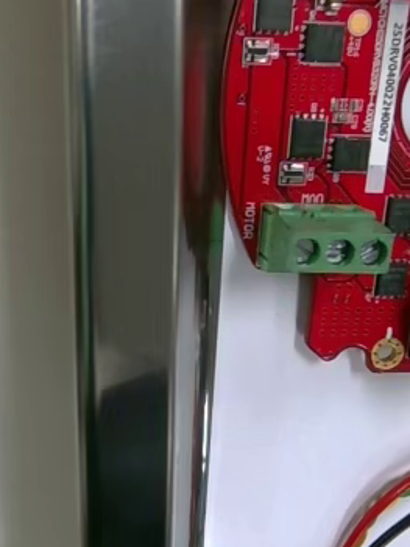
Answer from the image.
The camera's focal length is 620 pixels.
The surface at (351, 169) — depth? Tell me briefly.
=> Depth: 11.1 cm.
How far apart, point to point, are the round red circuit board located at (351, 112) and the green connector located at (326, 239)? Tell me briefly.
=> Roughly 2.2 cm.
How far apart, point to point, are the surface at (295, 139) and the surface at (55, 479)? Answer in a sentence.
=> I get 7.5 cm.
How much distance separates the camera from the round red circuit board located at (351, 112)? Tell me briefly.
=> Maybe 10.9 cm.
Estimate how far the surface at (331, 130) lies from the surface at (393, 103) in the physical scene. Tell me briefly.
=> ~1.2 cm
